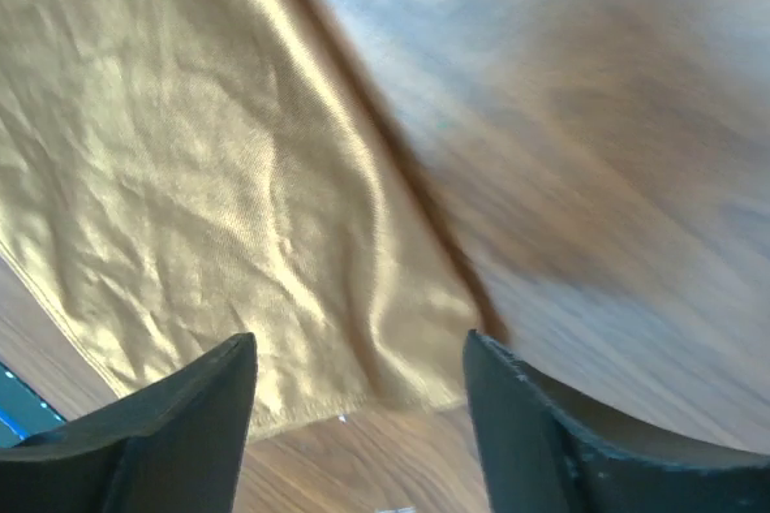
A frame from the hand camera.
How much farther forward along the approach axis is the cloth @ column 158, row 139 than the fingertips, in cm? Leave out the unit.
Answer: 9.5
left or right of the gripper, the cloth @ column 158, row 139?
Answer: left
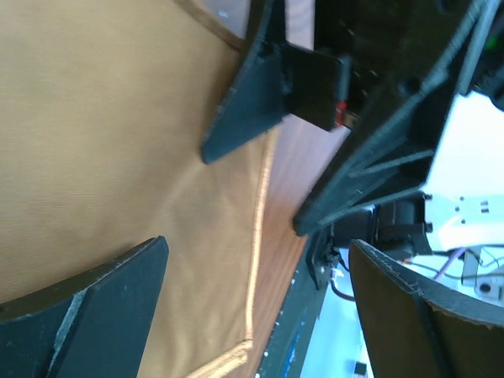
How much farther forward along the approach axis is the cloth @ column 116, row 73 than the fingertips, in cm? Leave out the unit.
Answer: 6.7
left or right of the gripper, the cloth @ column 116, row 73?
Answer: left
